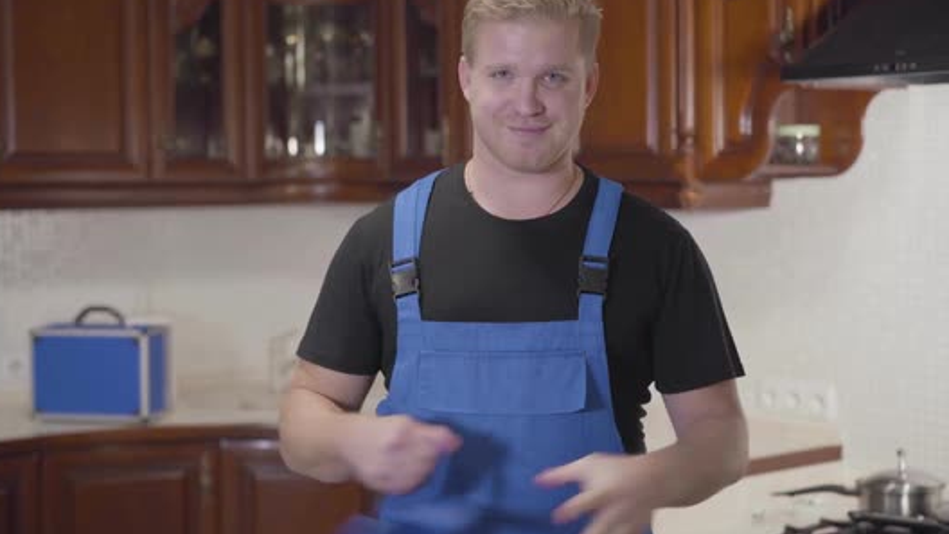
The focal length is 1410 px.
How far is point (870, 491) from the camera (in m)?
2.391
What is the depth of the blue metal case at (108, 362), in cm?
340.6
